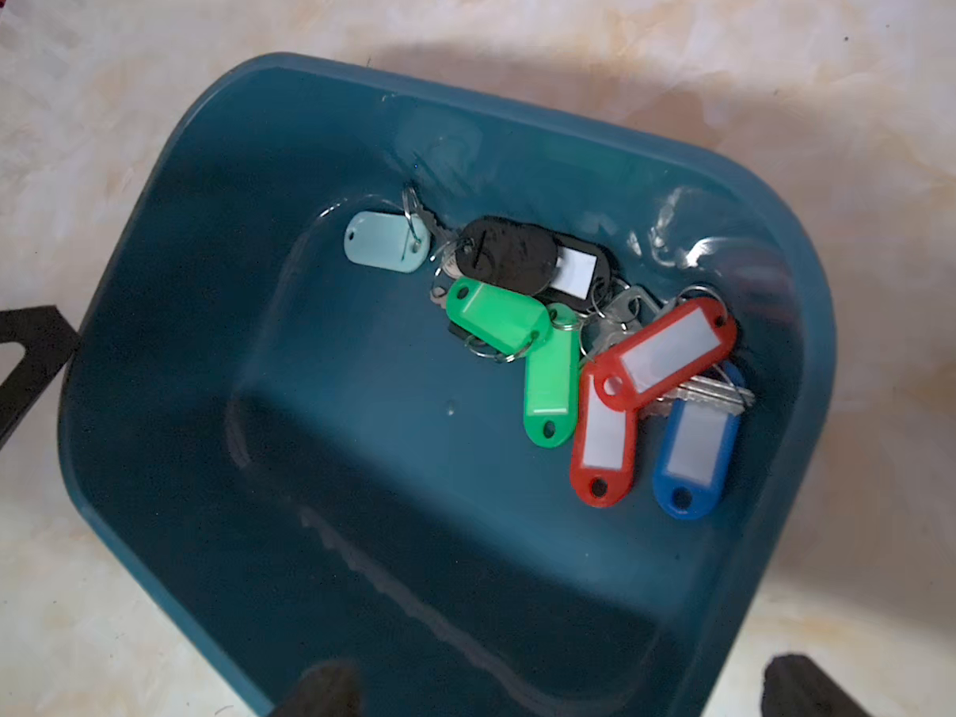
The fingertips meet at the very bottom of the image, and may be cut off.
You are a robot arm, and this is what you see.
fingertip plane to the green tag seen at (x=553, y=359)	11 cm
